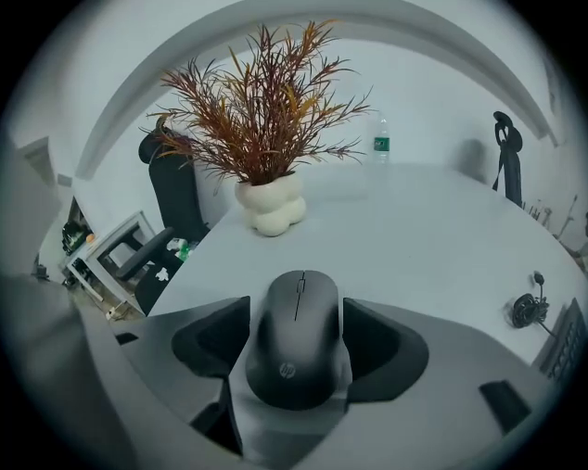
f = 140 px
Q: Estimate the real-world distance between the counter at (405,240) and the spot at (255,202). I need it in centimeters. Digits only.
A: 20.9
Q: Which one is less deep in the scene, the spot at (352,243) or the spot at (350,209)?
A: spot at (352,243)
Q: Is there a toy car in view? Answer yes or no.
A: no
Q: From this vantage point, how far off is the spot at (216,313)? I need it in centimeters. Digits only.
A: 5.9
Q: Find a vase and give the pixel.
A: (271,207)
Q: Locate the mouse with one point.
A: (297,341)
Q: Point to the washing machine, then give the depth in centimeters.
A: not in frame
